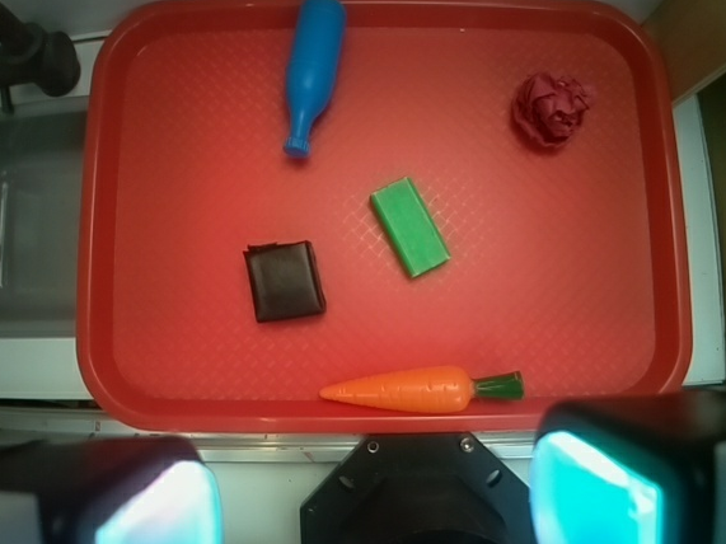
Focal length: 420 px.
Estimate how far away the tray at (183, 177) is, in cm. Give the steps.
Actual span ≈ 39.9 cm
Edge pixels: (83, 212), (682, 212)
Apparent span = 682 − 83 = 599 px
Distance from the camera = focal length × actual span / apparent span = 420 × 39.9 / 599 = 28.0 cm
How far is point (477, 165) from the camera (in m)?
0.29
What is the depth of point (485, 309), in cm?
27.7
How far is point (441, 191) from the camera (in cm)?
28.3
